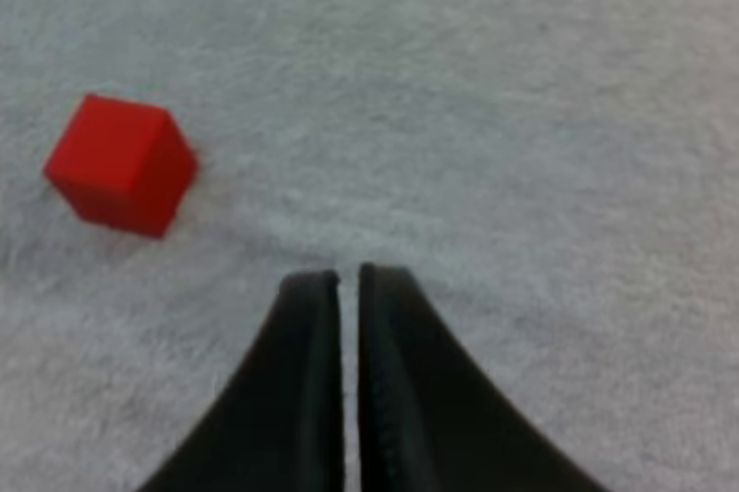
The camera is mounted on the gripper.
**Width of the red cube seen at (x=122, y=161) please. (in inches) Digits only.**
1.9

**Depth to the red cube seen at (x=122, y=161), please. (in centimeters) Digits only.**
35.0

